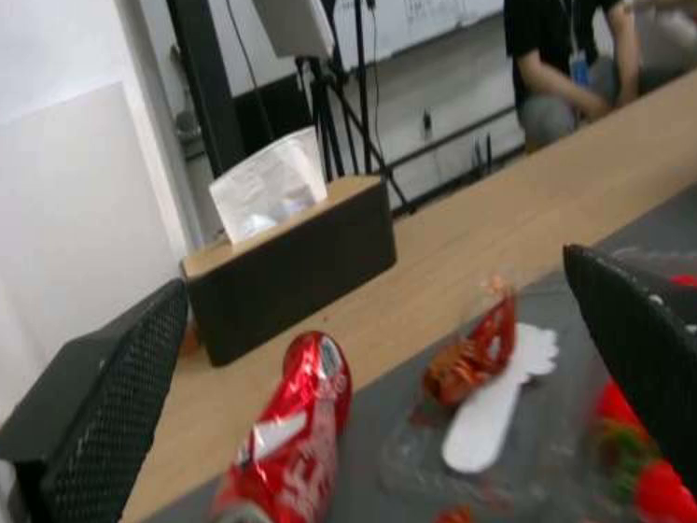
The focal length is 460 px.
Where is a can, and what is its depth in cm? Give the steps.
Pixel: (288, 459)
Opposite edges: (244, 444), (335, 474)
Size in pixels = sqrt((335 - 244)**2 + (474 - 444)**2) = 96 px
Real size ~ 5.5 cm
Depth = focal length * real size / size in pixels = 460 * 5.5 / 96 = 26.4 cm
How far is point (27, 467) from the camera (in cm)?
6.9
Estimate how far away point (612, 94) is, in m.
1.803
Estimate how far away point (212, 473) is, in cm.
34.3
